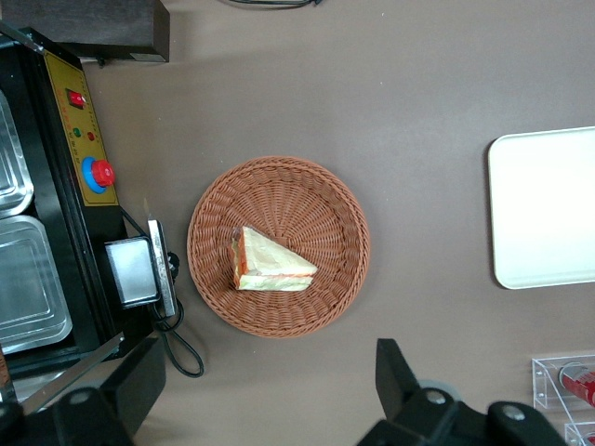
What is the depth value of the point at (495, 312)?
About 0.634 meters.
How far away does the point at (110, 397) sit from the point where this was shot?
About 0.111 meters.
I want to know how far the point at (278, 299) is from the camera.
About 0.626 meters.
